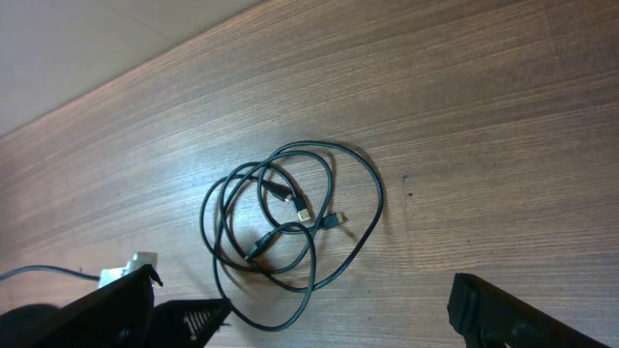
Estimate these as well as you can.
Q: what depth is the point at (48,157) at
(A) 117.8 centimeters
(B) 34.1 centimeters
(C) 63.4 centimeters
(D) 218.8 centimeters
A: (C)
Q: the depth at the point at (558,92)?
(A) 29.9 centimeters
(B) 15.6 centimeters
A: (A)
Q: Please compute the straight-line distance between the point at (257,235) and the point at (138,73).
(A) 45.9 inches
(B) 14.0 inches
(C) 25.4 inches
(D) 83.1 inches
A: (B)
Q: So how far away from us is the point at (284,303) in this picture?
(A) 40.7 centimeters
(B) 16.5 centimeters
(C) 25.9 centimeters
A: (A)
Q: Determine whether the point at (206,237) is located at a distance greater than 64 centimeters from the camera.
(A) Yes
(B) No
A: (B)
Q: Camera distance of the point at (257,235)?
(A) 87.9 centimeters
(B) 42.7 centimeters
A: (B)
